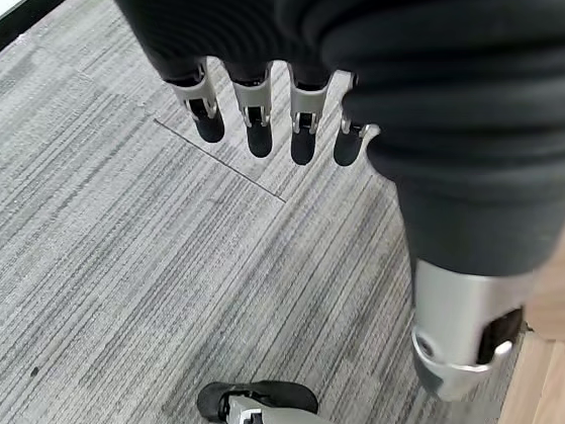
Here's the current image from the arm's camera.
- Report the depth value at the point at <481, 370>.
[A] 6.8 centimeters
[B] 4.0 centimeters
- [A] 6.8 centimeters
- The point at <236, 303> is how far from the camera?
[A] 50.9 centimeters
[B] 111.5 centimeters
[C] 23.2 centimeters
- [A] 50.9 centimeters
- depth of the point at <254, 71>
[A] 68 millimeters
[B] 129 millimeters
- [B] 129 millimeters
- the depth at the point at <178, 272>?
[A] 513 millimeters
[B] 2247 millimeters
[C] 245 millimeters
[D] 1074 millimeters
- [A] 513 millimeters
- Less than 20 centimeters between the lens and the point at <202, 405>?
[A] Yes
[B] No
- [B] No
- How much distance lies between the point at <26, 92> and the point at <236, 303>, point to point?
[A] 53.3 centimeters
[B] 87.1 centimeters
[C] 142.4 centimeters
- [A] 53.3 centimeters
